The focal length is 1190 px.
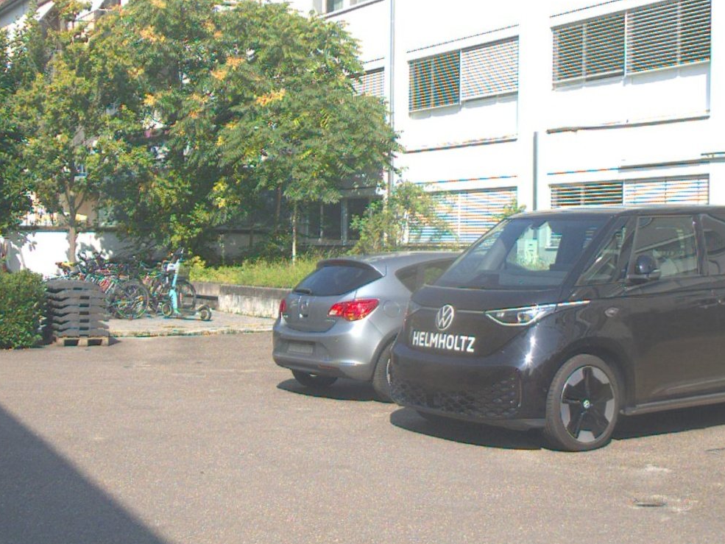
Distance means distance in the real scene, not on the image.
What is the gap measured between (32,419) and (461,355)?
12.5ft

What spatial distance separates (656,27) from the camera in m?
26.5

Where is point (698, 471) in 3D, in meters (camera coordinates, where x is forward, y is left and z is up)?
(8.72, -2.42, -1.37)

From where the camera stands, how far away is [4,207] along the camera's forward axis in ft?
98.7

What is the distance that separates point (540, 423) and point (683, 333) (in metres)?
1.66

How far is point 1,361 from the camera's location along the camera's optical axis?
624 inches

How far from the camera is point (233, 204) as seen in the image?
89.4 feet

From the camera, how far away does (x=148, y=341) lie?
19.7 meters

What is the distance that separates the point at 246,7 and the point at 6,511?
23468mm

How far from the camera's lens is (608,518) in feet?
23.6

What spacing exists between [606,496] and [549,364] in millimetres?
1438

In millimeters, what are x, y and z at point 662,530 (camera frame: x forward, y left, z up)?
(6865, -1702, -1399)

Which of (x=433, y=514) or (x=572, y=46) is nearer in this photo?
(x=433, y=514)

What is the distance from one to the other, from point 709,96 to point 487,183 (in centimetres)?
643

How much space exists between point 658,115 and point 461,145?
5.93 metres

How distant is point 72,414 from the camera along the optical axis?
10637 millimetres

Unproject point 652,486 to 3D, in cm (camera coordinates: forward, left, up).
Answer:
(830, -199, -141)

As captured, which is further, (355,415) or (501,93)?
(501,93)

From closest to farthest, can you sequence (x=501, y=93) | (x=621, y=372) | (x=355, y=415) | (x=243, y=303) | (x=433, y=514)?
1. (x=433, y=514)
2. (x=621, y=372)
3. (x=355, y=415)
4. (x=243, y=303)
5. (x=501, y=93)

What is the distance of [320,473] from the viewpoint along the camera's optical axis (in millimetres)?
8193

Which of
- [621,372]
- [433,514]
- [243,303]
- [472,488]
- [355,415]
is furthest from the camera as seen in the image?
[243,303]

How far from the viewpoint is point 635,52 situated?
85.6 ft

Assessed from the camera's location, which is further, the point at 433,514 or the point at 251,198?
the point at 251,198
